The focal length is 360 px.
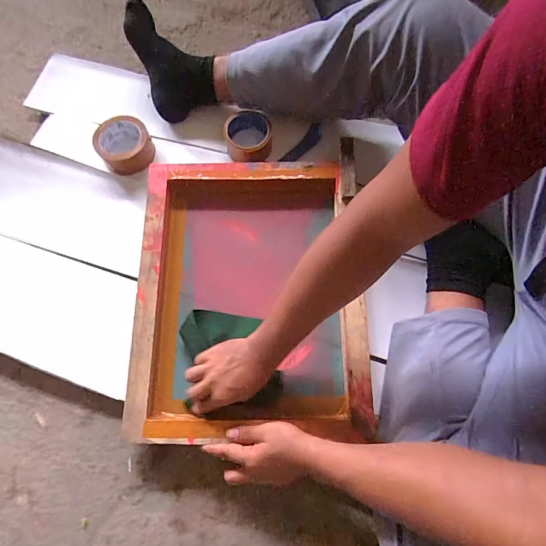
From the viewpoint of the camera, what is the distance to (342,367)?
22.52 inches

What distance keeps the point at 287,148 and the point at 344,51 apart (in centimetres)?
19.1

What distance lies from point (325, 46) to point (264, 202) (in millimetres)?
266

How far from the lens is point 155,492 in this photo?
0.56 meters

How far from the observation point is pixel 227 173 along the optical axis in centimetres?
64.2

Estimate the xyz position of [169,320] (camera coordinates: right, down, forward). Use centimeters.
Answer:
(-17.3, 7.9, 60.1)

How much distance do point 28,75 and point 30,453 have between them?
0.75m

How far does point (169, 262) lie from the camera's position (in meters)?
0.61

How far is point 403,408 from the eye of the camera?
1.710ft

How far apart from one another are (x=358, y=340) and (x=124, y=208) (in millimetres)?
481

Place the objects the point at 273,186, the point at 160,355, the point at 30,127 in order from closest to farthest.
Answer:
the point at 160,355 → the point at 273,186 → the point at 30,127

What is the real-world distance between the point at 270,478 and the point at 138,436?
0.669 feet

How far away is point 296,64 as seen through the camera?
0.60m

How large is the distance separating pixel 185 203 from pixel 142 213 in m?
0.09

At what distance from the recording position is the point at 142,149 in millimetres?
690

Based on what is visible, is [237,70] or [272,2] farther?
[272,2]

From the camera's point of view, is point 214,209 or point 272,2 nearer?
point 214,209

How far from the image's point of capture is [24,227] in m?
0.66

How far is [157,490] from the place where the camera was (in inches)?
21.94

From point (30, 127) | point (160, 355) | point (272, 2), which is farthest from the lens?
point (272, 2)

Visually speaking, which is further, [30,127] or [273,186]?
[30,127]

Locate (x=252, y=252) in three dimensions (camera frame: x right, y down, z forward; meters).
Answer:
(-0.037, -0.037, 0.655)

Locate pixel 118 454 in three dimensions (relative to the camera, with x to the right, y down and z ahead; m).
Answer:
(-0.244, 0.286, 0.568)
